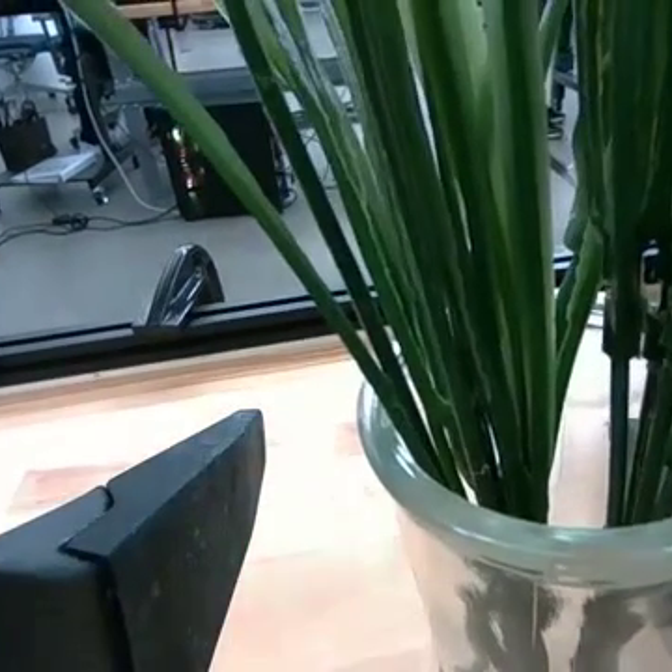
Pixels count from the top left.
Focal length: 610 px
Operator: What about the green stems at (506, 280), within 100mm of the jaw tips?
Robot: yep
